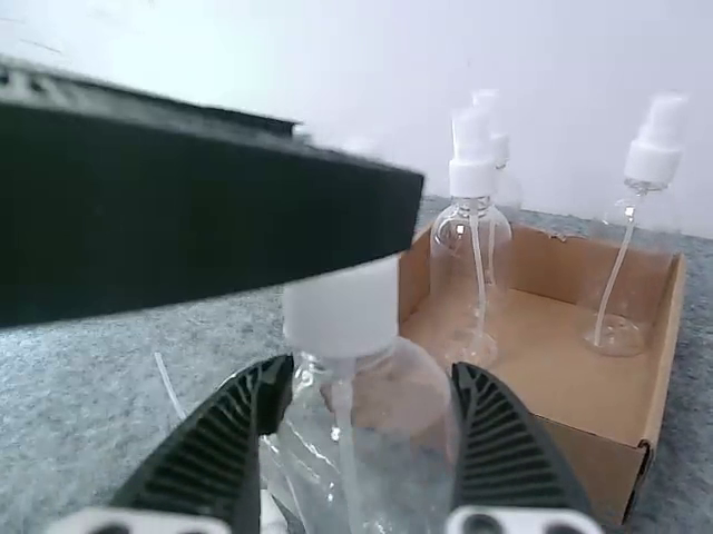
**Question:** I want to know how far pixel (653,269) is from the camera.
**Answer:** approximately 10.6 inches

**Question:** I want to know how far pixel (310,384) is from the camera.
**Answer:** approximately 4.5 inches

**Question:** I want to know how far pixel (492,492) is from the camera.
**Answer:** approximately 3.3 inches

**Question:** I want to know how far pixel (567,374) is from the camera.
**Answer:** approximately 10.7 inches

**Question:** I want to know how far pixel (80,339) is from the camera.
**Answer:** approximately 13.9 inches

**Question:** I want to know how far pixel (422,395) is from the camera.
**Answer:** approximately 4.4 inches

